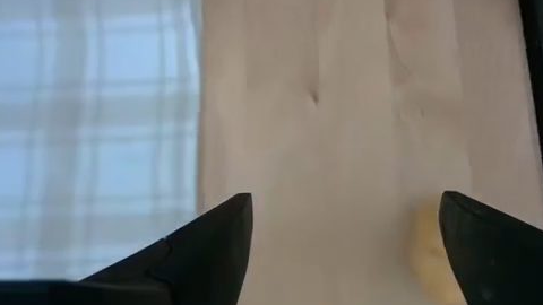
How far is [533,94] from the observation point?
0.22 metres

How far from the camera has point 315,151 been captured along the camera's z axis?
8.81 inches

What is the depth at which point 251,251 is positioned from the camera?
214 mm

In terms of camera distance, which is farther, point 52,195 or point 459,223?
point 52,195

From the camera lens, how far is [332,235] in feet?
0.70

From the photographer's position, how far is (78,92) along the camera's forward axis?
0.23 meters

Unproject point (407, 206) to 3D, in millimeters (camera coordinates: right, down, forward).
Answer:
(82, 32, 214)

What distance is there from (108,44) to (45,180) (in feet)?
0.30

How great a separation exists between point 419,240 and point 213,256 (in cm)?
16.4

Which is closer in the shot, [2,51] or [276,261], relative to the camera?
[276,261]

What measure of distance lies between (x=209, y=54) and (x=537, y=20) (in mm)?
221

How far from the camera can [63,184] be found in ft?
0.74

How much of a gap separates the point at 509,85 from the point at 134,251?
0.831 feet

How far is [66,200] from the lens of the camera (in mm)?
223

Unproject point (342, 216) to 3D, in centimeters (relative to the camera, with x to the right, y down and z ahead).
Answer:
(4.2, 3.8, 21.5)

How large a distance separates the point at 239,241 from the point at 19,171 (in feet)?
0.63

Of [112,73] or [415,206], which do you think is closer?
[415,206]

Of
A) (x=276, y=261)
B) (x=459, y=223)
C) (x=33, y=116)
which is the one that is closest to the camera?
(x=459, y=223)

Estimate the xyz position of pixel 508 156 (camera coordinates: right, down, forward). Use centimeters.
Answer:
(14.9, 0.3, 21.6)

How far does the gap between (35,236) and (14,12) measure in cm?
14.4

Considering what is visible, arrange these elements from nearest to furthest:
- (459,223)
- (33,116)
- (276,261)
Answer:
(459,223), (276,261), (33,116)

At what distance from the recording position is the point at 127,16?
9.55 inches

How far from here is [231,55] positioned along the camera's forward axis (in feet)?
0.79
